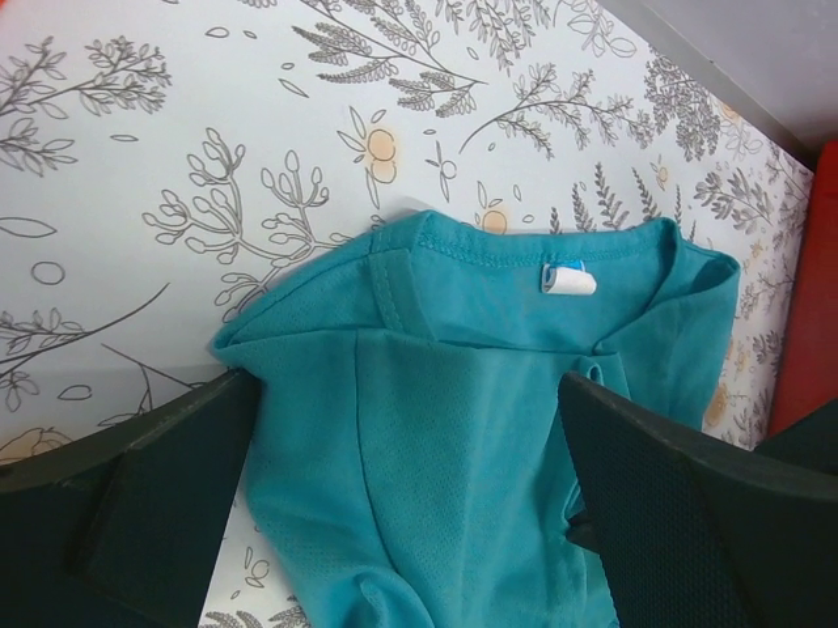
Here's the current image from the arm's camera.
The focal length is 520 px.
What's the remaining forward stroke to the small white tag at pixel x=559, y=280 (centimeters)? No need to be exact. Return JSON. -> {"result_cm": 7}
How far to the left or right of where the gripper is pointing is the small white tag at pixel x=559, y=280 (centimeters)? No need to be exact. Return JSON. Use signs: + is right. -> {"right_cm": 6}
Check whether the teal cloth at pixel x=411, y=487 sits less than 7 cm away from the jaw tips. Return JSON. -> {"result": true}
